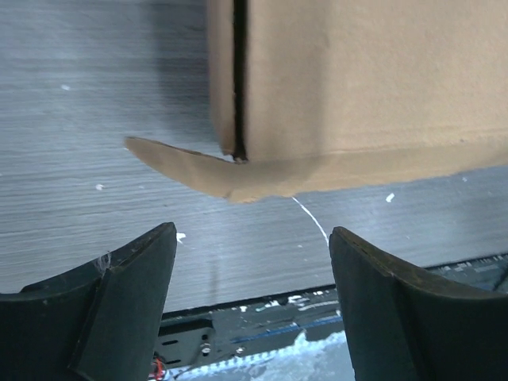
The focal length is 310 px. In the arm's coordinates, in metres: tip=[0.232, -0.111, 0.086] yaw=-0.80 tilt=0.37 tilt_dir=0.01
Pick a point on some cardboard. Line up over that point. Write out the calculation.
Cardboard: at (337, 94)
Spot straight below the gripper: (221, 152)
Offset right in the picture ≈ 0.038 m
Offset up in the picture ≈ 0.059 m
Picture right, in the arm's axes = (cos(yaw), sin(yaw)) = (cos(-0.80), sin(-0.80)) = (0.697, -0.717)
Picture up, in the arm's axes = (-sin(yaw), cos(yaw)) = (0.717, 0.697)
Move = offset right × picture right + offset up × picture up = 0.038 × (0.697, -0.717) + 0.059 × (0.717, 0.697) = (0.069, 0.014) m
Goal = tip + move = (0.232, -0.111) + (0.069, 0.014) = (0.301, -0.097) m
Length of the move = √(0.069² + 0.014²) = 0.070 m
Lined up to begin with (within 0.02 m)? 0.070 ≥ 0.02, so no
